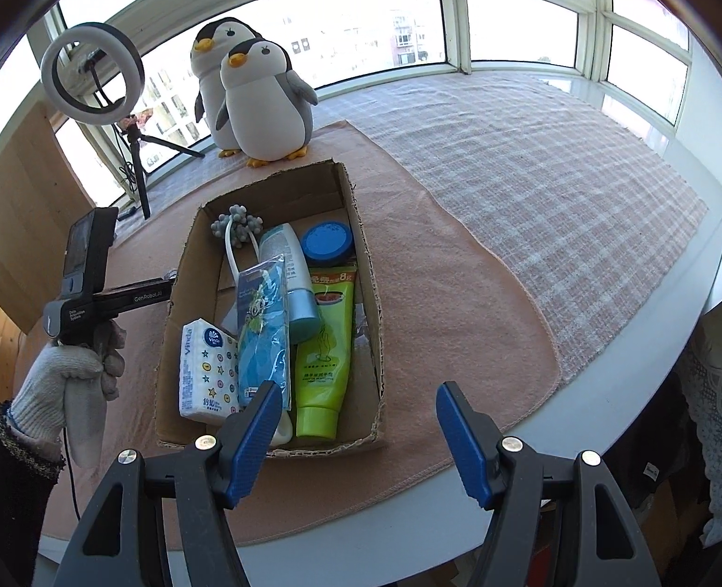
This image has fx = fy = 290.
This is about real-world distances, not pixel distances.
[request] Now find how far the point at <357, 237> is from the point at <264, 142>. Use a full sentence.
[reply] The Euclidean distance from the point at <264, 142> to the point at <357, 237> measures 0.275 meters.
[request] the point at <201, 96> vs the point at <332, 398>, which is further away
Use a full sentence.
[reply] When the point at <201, 96> and the point at <332, 398> are compared by camera distance, the farther is the point at <201, 96>.
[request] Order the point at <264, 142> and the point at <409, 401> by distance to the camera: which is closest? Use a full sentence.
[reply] In the comparison between the point at <264, 142> and the point at <409, 401>, the closer to the camera is the point at <409, 401>.
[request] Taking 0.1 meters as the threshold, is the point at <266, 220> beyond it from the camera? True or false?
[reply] True
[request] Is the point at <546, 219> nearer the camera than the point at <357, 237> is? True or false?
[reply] False
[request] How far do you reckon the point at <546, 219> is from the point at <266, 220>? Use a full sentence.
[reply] Going straight from the point at <546, 219> to the point at <266, 220> covers 0.321 meters.
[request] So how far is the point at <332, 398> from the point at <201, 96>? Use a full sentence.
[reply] Measured in 3D, the distance from the point at <332, 398> to the point at <201, 96> is 0.594 meters.
